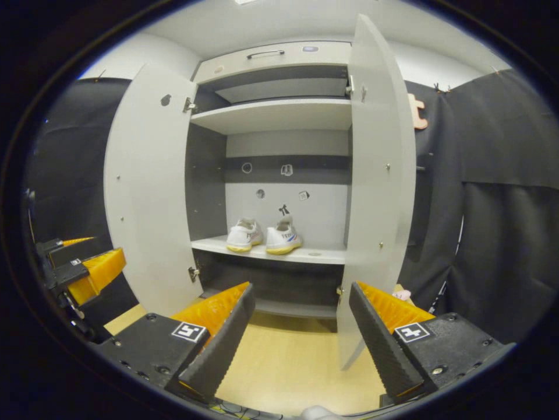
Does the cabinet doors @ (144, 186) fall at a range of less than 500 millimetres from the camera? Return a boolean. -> True
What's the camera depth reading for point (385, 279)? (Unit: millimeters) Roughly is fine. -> 165
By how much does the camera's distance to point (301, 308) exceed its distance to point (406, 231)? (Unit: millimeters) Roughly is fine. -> 339
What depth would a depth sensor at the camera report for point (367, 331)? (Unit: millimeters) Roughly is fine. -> 85
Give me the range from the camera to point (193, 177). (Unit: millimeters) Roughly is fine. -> 558
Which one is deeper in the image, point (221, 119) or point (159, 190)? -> point (221, 119)
